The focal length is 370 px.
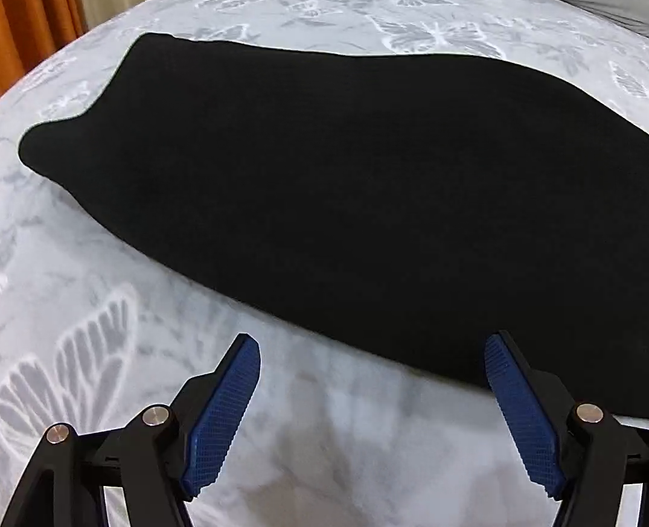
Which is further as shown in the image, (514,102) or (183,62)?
(183,62)

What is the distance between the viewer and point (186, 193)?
187mm

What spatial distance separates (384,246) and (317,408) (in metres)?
0.074

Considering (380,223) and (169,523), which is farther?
(380,223)

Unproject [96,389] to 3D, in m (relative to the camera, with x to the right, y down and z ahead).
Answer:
(-0.106, 0.058, 0.141)

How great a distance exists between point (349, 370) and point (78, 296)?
0.479ft

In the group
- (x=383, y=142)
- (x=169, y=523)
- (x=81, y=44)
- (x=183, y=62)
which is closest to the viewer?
(x=169, y=523)

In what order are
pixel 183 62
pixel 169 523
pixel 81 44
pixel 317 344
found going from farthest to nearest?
pixel 81 44, pixel 183 62, pixel 317 344, pixel 169 523

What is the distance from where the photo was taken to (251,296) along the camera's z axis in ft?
0.527

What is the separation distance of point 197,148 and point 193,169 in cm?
1.6

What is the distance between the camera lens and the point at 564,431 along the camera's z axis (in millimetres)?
63

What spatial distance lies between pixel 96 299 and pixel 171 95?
0.143 metres

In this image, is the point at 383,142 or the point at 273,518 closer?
the point at 273,518

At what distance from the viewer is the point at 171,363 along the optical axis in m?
0.149

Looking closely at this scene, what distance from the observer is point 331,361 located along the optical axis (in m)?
0.148

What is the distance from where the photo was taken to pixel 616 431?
0.056m

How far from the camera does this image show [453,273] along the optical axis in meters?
0.152

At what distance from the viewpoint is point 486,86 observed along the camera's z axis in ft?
0.674

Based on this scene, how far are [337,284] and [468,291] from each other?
0.180 ft

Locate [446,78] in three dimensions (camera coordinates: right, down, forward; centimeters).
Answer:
(7.6, -12.0, 21.2)

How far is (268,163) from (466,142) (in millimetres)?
111

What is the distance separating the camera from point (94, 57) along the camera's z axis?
0.356m

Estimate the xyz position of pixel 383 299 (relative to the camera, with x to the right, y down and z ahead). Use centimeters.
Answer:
(2.4, 1.5, 15.1)
